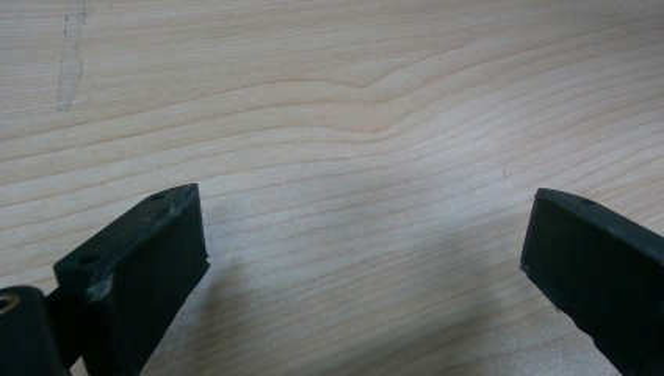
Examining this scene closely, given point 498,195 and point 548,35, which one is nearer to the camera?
point 498,195

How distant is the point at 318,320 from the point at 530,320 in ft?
0.210

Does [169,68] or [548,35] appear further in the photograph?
[548,35]

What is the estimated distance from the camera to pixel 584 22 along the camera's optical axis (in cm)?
17.8

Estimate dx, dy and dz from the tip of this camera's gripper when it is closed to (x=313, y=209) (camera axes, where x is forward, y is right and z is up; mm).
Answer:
(5, -16, 0)

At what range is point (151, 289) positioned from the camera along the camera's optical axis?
68mm

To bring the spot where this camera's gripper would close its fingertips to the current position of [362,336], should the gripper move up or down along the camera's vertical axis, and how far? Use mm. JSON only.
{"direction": "down", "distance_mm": 36}

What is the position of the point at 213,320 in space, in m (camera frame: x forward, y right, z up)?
(0.099, -0.035, -0.039)

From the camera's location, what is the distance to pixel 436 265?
0.361 feet

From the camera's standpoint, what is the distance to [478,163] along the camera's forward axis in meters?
0.130

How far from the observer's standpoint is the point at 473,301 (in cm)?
10.4

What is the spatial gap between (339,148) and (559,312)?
0.091m

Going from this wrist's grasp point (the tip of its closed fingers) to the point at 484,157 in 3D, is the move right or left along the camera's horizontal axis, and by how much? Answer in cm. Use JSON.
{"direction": "right", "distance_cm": 5.0}

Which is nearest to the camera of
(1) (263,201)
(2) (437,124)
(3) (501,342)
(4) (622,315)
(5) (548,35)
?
(4) (622,315)

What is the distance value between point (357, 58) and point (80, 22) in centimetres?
13.6

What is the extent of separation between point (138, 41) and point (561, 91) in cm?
19.6

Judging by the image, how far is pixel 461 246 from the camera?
0.113 metres

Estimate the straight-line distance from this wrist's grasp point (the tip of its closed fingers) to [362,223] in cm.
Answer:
0.5

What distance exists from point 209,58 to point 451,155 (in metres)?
0.115

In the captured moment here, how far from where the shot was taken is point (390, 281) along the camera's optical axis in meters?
0.107

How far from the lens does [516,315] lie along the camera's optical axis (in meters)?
0.103

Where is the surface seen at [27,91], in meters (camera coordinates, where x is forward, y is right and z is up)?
(0.141, -0.127, 0.040)

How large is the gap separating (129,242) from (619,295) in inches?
3.75

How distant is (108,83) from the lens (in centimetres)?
14.5

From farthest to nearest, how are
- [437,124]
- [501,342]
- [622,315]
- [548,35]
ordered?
[548,35] → [437,124] → [501,342] → [622,315]

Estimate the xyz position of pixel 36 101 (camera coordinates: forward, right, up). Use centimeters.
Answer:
(13.8, -12.1, 3.6)

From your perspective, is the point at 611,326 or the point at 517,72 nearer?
the point at 611,326
